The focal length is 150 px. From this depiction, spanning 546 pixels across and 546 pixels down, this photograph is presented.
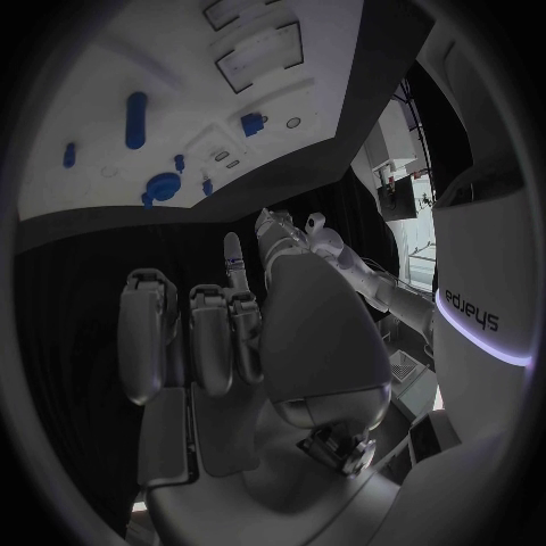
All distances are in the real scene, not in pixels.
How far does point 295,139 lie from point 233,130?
123mm

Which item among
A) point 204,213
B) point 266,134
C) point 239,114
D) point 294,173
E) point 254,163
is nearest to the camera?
point 239,114

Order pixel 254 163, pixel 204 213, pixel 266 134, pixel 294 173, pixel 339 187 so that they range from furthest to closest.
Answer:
1. pixel 339 187
2. pixel 204 213
3. pixel 294 173
4. pixel 254 163
5. pixel 266 134

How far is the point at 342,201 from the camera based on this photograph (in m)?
1.21

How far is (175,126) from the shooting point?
12.6cm

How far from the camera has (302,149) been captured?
0.29 metres

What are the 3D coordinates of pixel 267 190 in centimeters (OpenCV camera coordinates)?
(-0.4, -23.5, 51.6)

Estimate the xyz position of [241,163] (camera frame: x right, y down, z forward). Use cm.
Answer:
(-5.3, -17.0, 26.5)

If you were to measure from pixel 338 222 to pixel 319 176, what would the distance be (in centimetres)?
79.9

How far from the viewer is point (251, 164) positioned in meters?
0.29

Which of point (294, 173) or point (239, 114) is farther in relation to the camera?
point (294, 173)

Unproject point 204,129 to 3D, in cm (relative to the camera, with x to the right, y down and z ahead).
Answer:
(-8.2, -14.6, 15.1)

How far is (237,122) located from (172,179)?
0.436 feet

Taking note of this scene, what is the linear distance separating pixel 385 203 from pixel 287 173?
1.58 meters

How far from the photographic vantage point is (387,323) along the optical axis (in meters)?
2.41

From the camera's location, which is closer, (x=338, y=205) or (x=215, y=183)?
(x=215, y=183)

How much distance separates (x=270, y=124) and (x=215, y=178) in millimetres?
160

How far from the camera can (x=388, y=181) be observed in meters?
1.18

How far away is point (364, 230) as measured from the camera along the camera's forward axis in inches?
48.89

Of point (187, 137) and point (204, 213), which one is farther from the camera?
point (204, 213)

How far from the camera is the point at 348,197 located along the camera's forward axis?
1.23 m

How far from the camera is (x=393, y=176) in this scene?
110.0cm

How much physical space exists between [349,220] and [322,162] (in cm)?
103.6
